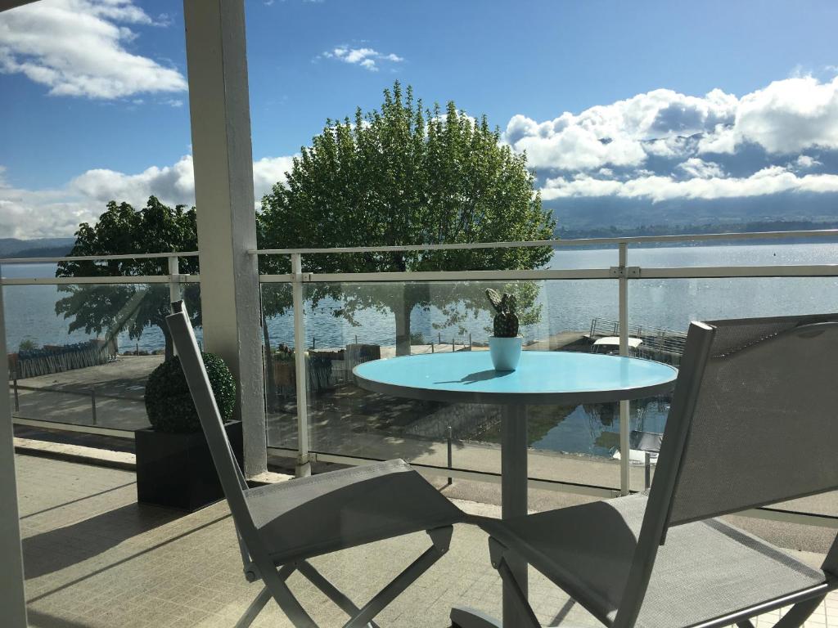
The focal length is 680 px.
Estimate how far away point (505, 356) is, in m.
1.78
